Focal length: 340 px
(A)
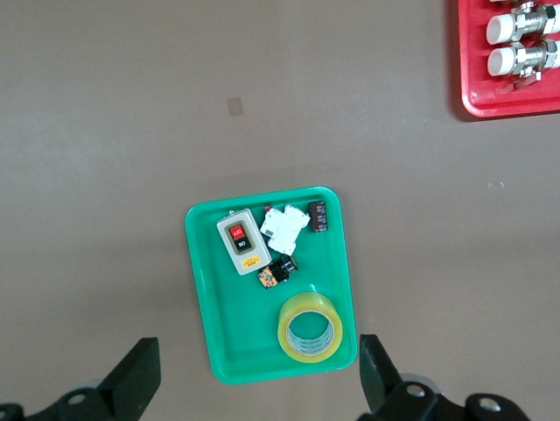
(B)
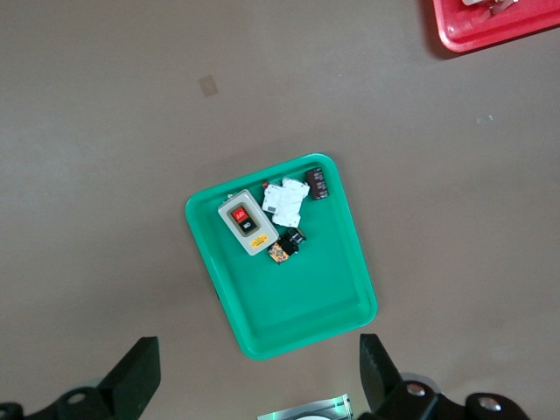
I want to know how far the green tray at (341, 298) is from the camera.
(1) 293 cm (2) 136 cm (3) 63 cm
3

